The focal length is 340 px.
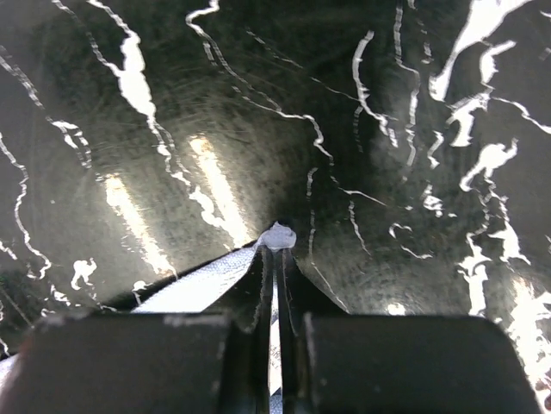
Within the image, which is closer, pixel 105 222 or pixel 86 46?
pixel 86 46

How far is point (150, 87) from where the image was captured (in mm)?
127

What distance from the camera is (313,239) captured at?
14.7cm

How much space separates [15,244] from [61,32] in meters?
0.107

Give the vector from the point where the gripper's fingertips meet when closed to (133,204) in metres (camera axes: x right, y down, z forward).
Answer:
(-0.063, -0.022, 0.000)

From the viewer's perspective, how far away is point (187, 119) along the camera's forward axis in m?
0.130

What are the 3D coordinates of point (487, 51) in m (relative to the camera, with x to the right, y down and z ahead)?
(0.069, -0.053, 0.110)

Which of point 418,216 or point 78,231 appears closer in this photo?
point 418,216

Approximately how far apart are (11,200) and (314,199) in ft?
0.459

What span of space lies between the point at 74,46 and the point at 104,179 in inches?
2.06

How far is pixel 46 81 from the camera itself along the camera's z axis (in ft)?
0.425

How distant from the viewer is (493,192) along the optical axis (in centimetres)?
13.0

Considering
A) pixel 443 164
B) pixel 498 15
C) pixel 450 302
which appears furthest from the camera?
pixel 450 302

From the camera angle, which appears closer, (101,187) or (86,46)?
(86,46)

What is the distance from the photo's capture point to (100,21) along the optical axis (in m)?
0.119

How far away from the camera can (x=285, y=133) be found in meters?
0.129

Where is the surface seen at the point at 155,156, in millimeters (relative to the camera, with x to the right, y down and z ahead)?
(-51, -22, 138)

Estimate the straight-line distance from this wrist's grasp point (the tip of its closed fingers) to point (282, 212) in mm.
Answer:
20

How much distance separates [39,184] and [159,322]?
0.152 meters

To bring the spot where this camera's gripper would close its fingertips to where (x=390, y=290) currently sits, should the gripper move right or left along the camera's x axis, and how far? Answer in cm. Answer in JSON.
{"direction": "right", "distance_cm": 5.3}

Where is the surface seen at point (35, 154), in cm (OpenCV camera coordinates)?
(-10.5, -2.4, 14.4)

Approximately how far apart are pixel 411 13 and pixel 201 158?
9.0cm

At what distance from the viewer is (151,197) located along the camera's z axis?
0.147m

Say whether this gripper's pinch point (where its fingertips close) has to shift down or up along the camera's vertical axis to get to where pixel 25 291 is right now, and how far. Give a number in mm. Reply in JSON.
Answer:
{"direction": "down", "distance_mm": 24}

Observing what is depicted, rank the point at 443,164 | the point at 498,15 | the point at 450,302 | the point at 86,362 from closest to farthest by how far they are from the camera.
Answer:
the point at 86,362 < the point at 498,15 < the point at 443,164 < the point at 450,302

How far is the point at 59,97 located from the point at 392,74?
5.00 inches

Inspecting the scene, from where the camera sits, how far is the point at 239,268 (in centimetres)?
15.6
